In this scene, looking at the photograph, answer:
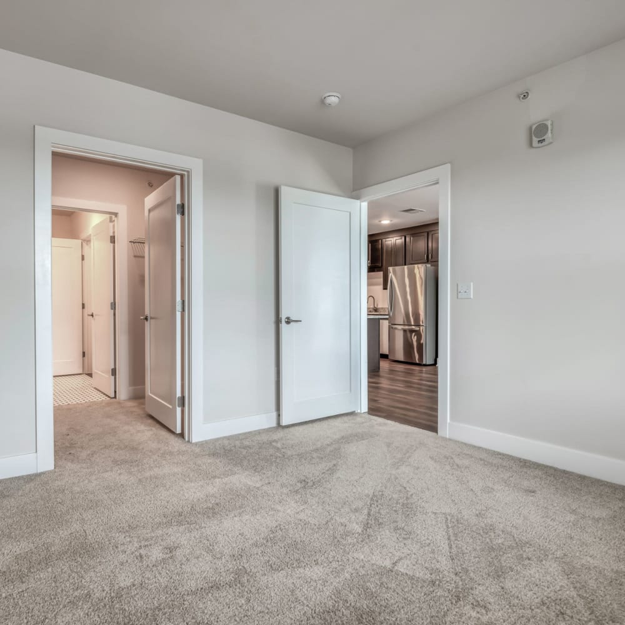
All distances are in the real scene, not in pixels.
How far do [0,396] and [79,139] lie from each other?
1.64 m

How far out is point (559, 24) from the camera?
2.32 m

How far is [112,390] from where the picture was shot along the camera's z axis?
494cm

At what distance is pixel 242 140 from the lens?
3.55 metres

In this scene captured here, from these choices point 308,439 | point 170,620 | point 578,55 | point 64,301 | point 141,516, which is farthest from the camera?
point 64,301

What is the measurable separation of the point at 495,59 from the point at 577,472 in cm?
254

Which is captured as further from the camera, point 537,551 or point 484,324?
point 484,324

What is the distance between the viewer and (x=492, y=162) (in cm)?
310

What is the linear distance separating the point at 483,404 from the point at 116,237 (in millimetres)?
4115

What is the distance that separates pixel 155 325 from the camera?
153 inches

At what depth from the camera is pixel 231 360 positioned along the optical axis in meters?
3.50

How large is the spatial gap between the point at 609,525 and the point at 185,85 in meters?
3.51

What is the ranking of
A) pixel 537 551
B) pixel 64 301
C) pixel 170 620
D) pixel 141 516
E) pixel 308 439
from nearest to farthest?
1. pixel 170 620
2. pixel 537 551
3. pixel 141 516
4. pixel 308 439
5. pixel 64 301

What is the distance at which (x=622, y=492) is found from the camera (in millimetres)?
2375

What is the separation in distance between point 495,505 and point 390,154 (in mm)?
2906

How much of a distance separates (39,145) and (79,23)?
739 millimetres

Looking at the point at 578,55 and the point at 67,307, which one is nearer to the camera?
the point at 578,55

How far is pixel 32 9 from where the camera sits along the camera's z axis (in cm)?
221

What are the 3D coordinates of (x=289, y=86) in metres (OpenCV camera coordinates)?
(-0.16, -1.55, 3.03)

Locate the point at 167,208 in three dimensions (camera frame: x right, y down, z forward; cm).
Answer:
(-119, -85, 361)

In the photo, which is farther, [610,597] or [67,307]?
[67,307]

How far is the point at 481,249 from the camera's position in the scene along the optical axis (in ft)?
10.4

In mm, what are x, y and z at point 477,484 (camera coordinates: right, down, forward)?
(930, 969, 2486)
